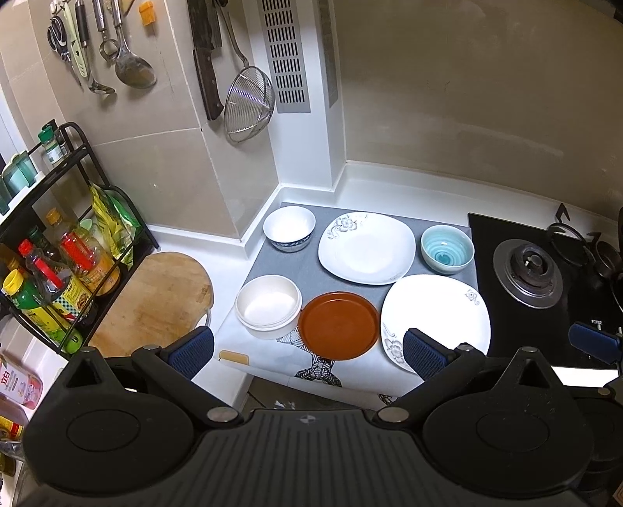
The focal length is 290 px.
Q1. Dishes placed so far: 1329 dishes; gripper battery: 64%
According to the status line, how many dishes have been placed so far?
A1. So far, 1329 dishes have been placed.

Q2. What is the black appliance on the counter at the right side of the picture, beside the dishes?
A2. A gas hob

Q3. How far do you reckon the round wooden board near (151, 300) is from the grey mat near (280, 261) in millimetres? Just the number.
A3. 320

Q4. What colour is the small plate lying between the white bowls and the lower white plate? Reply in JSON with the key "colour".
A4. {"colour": "brown"}

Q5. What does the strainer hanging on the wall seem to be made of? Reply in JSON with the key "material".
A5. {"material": "metal"}

